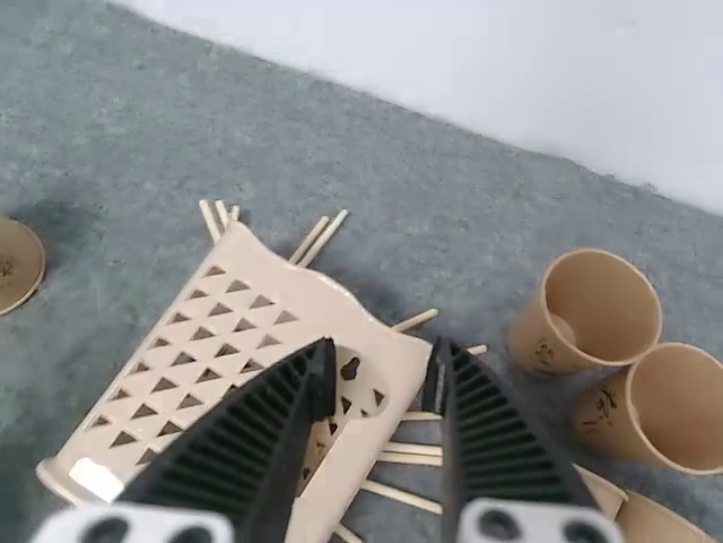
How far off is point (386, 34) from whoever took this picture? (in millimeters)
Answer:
It's roughly 464 millimeters from the lens.
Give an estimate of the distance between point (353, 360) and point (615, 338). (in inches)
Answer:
roughly 7.6 inches
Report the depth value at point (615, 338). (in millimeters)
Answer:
365 millimeters from the camera.
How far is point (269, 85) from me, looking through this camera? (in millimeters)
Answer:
The camera is 517 millimeters from point (269, 85).
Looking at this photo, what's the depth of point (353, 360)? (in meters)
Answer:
Its depth is about 0.311 meters.
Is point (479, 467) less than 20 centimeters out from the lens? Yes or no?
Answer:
yes
